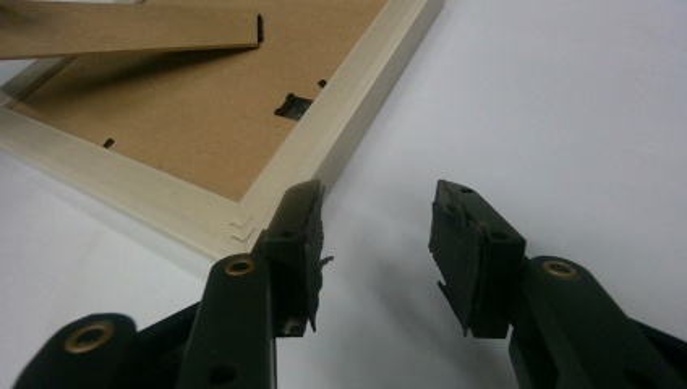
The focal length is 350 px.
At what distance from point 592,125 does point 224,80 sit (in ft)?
0.607

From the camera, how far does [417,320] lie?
12.3 centimetres

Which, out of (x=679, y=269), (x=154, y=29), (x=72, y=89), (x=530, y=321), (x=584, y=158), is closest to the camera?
(x=530, y=321)

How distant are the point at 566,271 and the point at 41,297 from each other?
20.6 cm

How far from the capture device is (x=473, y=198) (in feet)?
0.288

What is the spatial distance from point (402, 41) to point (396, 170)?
0.074 m

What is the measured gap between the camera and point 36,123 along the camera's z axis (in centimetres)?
20.8

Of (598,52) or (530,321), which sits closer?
(530,321)

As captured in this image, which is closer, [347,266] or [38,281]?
[347,266]

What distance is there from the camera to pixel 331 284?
5.35 inches

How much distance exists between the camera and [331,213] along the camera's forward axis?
15.4 centimetres

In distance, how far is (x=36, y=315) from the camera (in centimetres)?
15.5

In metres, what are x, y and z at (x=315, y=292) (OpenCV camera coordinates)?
(-0.006, 0.023, 0.081)

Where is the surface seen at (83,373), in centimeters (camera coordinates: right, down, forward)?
(-3.5, 2.5, 4.8)

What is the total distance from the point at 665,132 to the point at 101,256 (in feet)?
0.833

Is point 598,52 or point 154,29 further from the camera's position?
point 154,29

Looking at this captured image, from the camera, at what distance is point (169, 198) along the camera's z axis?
0.151m

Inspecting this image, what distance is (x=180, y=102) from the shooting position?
19.6 cm

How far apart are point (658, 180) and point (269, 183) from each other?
14.9cm

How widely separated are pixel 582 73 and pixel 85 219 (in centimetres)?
26.1

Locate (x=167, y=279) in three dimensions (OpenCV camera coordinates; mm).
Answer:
(-76, 37, 152)

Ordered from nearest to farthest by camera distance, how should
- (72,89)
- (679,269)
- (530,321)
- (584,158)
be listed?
(530,321)
(679,269)
(584,158)
(72,89)

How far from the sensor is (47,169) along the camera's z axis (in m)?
0.187
